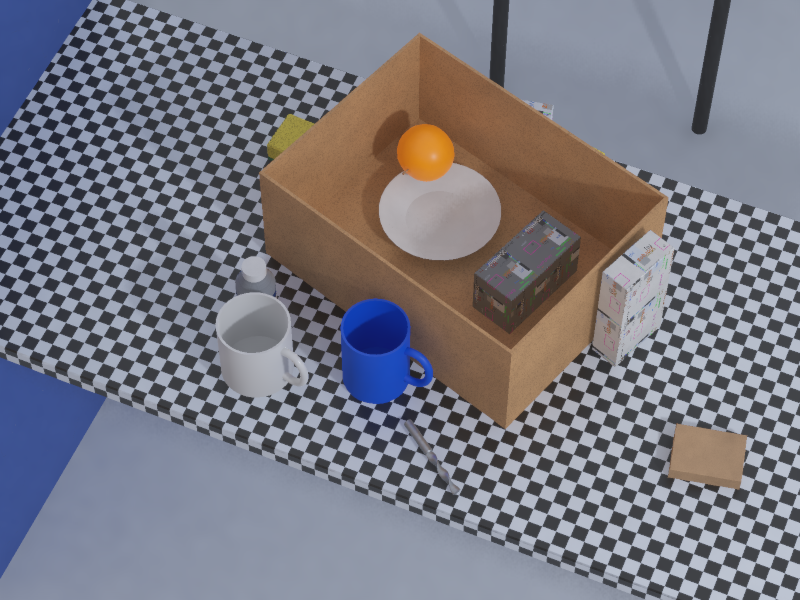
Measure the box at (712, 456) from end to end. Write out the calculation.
True size ~ 8.6 cm
Opposite edges: (672, 450), (743, 462)
Size in the image = sqrt((743 - 672)**2 + (462 - 450)**2) = 72 px
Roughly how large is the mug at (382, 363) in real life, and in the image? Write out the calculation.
True size ~ 13.0 cm
Opposite edges: (356, 303), (397, 396)
Size in the image = sqrt((397 - 356)**2 + (396 - 303)**2) = 102 px
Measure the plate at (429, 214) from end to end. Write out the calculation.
True size ~ 15.5 cm
Opposite edges: (381, 222), (499, 203)
Size in the image = sqrt((499 - 381)**2 + (222 - 203)**2) = 120 px
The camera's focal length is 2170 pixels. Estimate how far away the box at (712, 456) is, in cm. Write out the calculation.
Distance from the camera = focal length * true size / size in the image = 2170 * 8.6 / 72 = 259.2 cm
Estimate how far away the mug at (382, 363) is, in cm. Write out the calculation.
Distance from the camera = focal length * true size / size in the image = 2170 * 13.0 / 102 = 276.6 cm
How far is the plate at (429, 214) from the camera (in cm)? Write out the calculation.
Distance from the camera = focal length * true size / size in the image = 2170 * 15.5 / 120 = 280.3 cm
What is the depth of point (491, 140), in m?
2.83
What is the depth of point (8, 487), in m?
3.36
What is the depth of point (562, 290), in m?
2.76
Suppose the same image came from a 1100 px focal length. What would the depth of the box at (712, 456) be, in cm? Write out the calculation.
Distance from the camera = focal length * true size / size in the image = 1100 * 8.6 / 72 = 131.4 cm
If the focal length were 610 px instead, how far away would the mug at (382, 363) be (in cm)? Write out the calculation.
Distance from the camera = focal length * true size / size in the image = 610 * 13.0 / 102 = 77.7 cm
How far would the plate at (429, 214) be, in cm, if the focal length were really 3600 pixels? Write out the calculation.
Distance from the camera = focal length * true size / size in the image = 3600 * 15.5 / 120 = 465.0 cm
